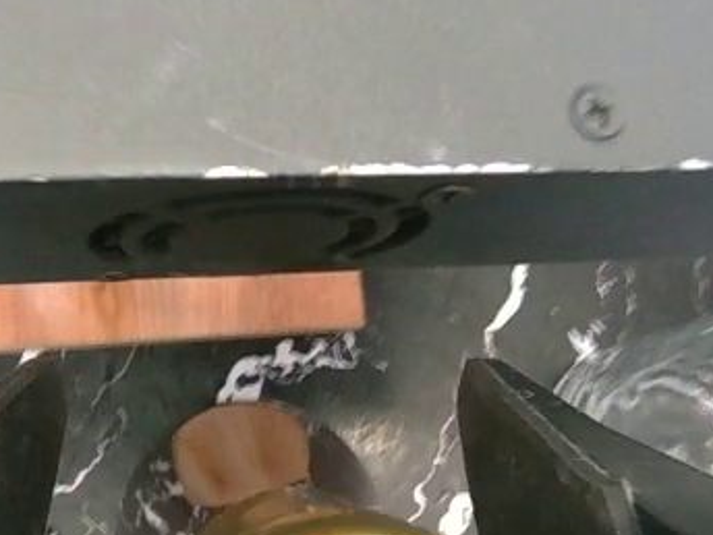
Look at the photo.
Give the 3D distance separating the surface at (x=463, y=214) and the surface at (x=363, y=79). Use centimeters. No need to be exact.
Around 2 cm, point to point.
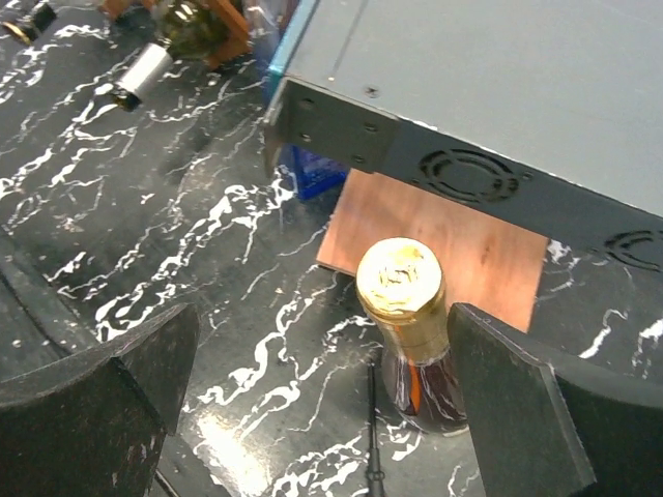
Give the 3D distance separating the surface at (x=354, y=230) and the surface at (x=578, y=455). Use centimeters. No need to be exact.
Around 40 cm, point to point.
